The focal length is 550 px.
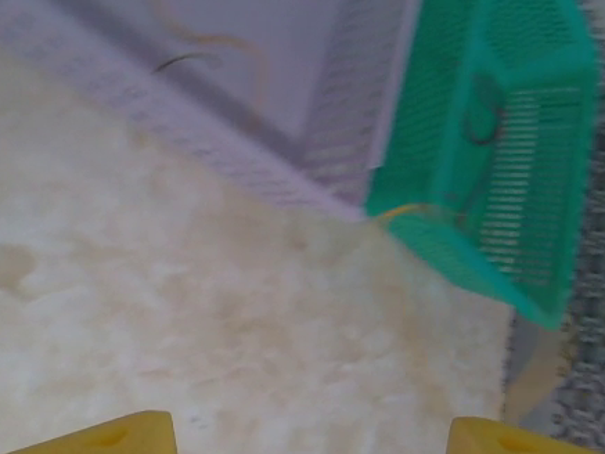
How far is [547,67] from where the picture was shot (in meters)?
0.650

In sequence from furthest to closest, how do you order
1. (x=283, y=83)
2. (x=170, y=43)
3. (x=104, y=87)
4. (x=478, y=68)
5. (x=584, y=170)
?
1. (x=478, y=68)
2. (x=584, y=170)
3. (x=283, y=83)
4. (x=170, y=43)
5. (x=104, y=87)

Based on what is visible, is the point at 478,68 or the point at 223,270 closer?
the point at 223,270

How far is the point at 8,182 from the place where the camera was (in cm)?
28.3

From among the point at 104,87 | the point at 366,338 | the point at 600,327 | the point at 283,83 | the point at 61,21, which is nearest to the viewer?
the point at 61,21

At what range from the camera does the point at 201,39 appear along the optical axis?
36.9 centimetres

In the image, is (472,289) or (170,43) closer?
(170,43)

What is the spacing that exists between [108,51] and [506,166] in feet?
1.673

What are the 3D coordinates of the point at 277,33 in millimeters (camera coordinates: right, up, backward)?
(-19, 147, -418)

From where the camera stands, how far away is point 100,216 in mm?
317

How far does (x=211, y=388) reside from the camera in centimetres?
36.5

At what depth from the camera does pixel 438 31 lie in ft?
1.591

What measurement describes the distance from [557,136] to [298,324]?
0.394 meters

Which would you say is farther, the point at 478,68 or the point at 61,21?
the point at 478,68

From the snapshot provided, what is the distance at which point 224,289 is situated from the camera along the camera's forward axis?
1.238 feet

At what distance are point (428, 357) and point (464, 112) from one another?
275 mm

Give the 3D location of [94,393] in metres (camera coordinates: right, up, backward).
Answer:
(-0.119, -0.096, -0.309)

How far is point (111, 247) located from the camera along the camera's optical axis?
1.053 feet

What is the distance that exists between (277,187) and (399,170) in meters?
0.127

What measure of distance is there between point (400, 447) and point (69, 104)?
0.414 m

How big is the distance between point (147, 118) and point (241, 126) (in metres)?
0.095

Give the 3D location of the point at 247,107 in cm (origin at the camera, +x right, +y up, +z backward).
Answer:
(-4.0, 8.6, -39.4)

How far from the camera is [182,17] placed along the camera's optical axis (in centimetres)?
35.9
